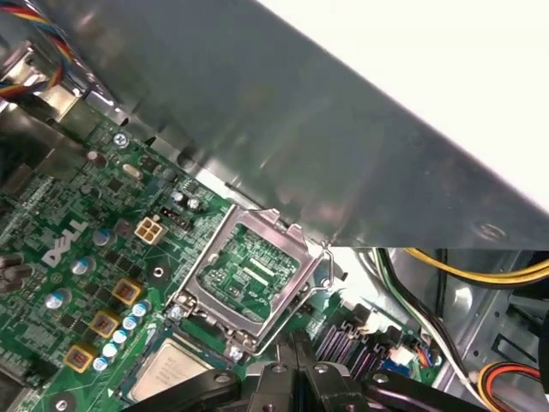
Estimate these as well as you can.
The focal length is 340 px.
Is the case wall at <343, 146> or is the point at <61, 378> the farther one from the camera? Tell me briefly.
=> It would be the point at <61, 378>.
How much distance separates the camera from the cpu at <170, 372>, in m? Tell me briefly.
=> Maybe 0.162 meters.
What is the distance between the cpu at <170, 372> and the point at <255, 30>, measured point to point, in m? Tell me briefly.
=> Estimated: 0.161 meters.
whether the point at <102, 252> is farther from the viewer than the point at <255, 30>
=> Yes
